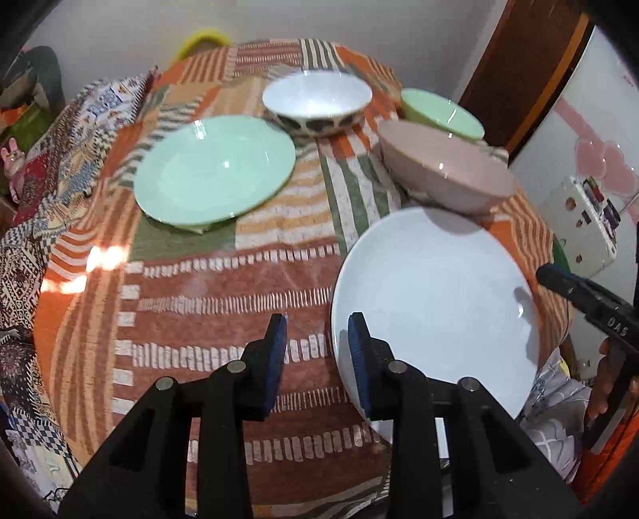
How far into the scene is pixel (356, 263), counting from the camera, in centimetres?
Roughly 15.6 centimetres from the viewpoint.

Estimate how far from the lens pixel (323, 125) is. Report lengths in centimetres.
Somewhere near 25.6 centimetres.

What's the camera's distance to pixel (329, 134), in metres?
Looks like 0.277 metres.

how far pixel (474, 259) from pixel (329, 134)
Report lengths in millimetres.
approx 218 millimetres

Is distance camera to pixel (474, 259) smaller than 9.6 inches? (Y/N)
Y

